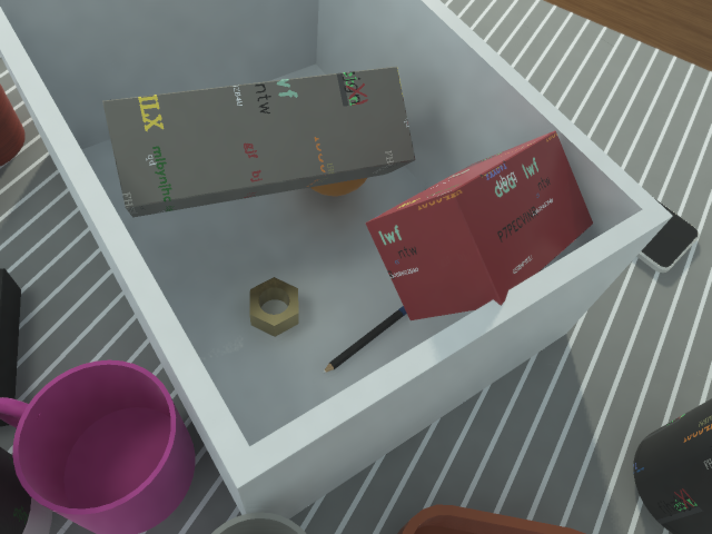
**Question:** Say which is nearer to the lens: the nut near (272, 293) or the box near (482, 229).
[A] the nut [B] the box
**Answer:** [B] the box

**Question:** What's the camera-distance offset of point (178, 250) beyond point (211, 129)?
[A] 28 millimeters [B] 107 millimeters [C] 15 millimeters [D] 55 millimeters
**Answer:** [B] 107 millimeters

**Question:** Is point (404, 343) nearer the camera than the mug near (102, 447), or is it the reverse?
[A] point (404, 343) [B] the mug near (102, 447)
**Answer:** [B] the mug near (102, 447)

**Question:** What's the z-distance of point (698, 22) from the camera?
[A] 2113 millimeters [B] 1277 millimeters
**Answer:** [A] 2113 millimeters

